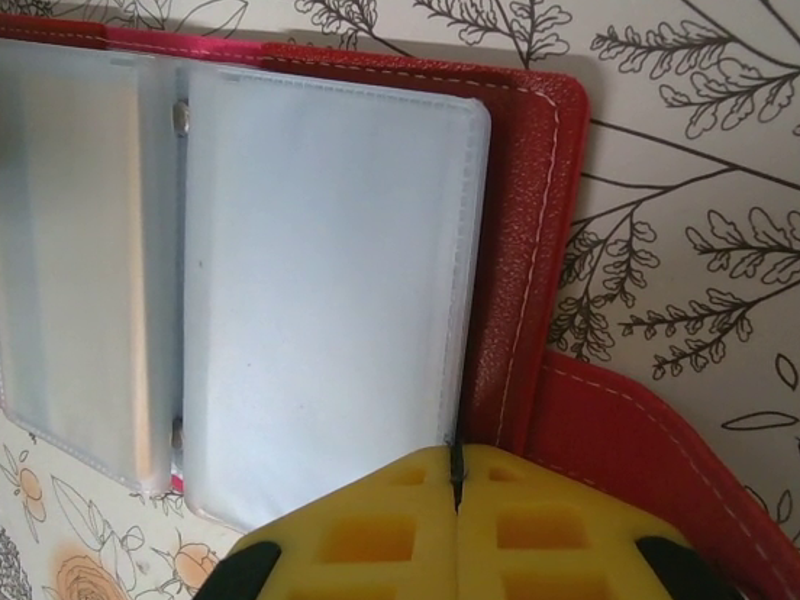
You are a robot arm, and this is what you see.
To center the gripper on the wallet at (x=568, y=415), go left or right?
Right

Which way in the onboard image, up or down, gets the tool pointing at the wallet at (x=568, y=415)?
Up

